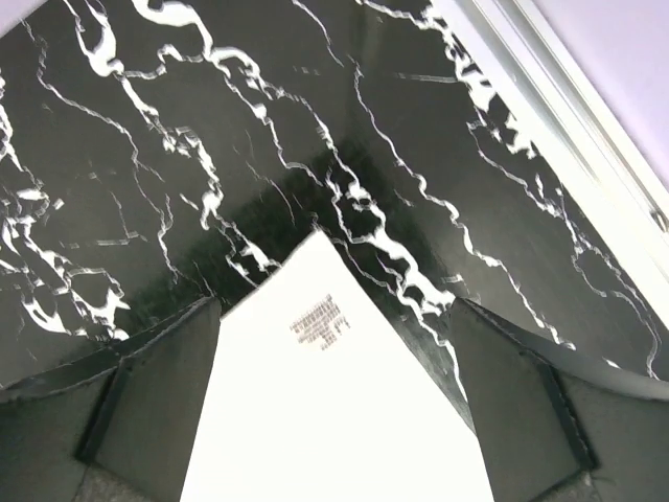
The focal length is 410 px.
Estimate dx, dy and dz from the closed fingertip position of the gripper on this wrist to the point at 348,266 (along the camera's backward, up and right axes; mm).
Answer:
(-80, 13, 7)

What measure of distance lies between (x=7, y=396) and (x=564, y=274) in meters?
0.24

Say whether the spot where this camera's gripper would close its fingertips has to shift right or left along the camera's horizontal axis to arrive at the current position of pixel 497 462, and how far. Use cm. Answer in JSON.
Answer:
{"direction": "right", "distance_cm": 4.4}

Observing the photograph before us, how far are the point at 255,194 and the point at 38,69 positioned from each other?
0.14m

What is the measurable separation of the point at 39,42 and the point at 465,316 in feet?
0.86

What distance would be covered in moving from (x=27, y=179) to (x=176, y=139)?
8.7cm

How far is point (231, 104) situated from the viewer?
225 millimetres

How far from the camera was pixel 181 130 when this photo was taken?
0.23 m

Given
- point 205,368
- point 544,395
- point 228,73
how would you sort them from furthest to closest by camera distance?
point 228,73, point 205,368, point 544,395

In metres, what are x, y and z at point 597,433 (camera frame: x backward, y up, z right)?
(-0.066, -0.029, 0.042)

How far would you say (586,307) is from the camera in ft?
0.76

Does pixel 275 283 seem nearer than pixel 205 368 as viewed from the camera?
No

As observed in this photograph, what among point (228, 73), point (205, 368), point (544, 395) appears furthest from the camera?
point (228, 73)

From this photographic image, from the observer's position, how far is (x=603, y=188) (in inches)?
8.93

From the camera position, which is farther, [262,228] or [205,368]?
[262,228]

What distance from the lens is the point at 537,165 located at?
0.23 m

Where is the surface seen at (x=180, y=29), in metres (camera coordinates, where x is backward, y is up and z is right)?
(-0.223, 0.124, -0.087)

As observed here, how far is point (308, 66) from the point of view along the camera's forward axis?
22.4 cm

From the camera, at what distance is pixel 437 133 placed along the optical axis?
22.5 centimetres

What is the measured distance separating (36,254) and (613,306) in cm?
32.9

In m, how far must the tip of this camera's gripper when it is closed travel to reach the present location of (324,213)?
0.09

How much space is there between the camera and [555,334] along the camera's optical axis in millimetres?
231

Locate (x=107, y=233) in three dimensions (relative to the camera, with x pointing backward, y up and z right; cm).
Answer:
(-22.9, 1.2, -13.0)

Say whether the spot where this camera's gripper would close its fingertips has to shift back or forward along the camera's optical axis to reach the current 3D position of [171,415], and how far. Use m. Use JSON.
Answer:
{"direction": "back", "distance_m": 0.042}

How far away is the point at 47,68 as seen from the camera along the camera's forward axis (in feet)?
0.73

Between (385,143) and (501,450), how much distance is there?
0.17 meters
